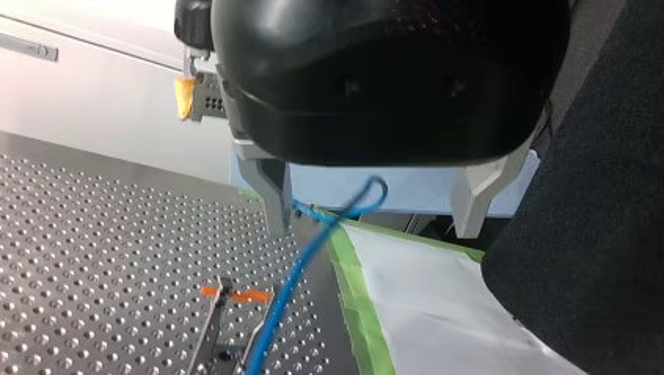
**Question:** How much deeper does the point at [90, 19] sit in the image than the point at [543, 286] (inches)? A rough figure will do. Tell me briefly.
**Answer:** My estimate is 12 inches.

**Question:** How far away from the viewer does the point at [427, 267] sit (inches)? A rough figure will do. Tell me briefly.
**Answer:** Roughly 28 inches.

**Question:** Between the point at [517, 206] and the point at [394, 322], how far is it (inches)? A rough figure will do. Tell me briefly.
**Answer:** About 17 inches apart.

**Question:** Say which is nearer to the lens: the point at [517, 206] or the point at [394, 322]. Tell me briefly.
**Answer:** Closer: the point at [394, 322]

